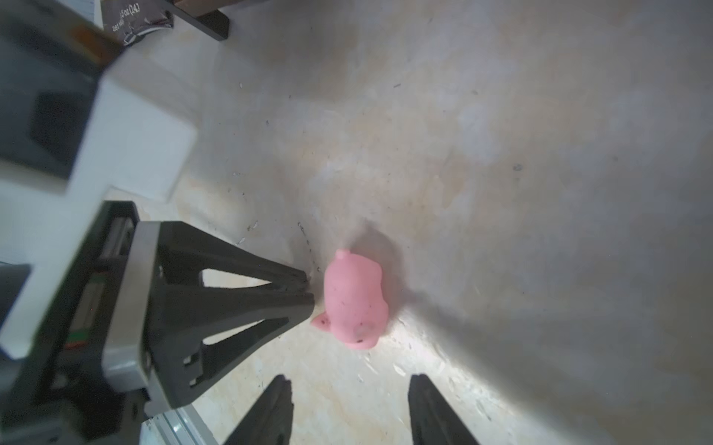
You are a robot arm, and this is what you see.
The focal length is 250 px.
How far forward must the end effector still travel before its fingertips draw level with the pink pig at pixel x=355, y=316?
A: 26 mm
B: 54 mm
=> A
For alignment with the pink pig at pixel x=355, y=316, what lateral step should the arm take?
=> 4 mm to the left
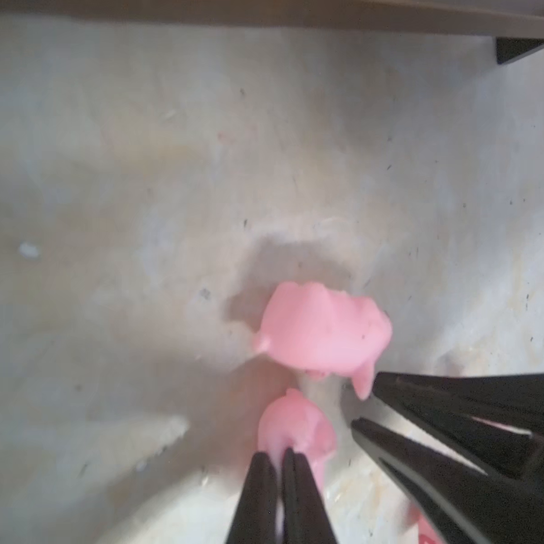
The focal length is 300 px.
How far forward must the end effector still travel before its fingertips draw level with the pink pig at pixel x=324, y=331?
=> 12 mm
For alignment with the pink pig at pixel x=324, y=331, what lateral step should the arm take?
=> 17 mm to the right
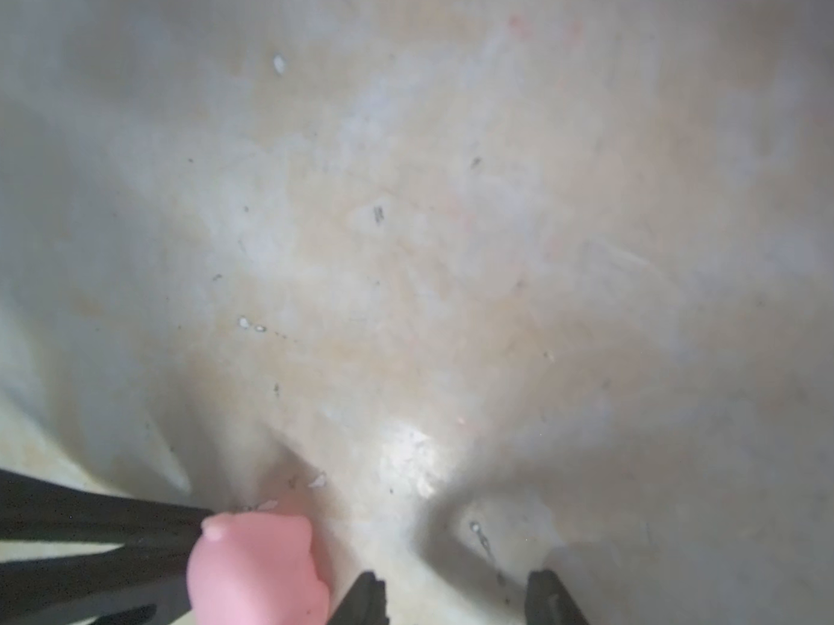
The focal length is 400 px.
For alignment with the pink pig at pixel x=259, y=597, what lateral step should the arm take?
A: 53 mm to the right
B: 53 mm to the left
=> B
